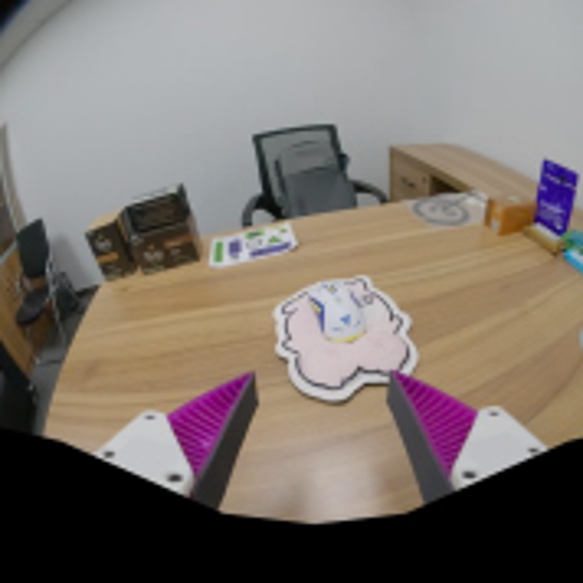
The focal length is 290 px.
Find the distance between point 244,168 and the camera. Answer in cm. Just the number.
166.9
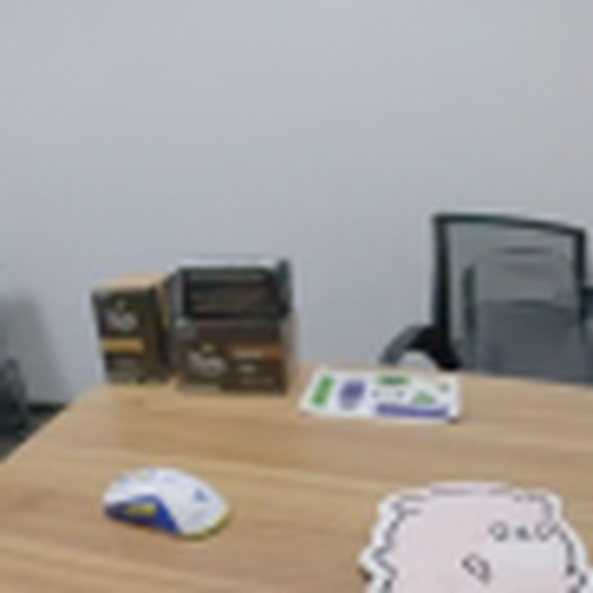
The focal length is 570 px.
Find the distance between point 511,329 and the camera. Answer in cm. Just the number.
128.1
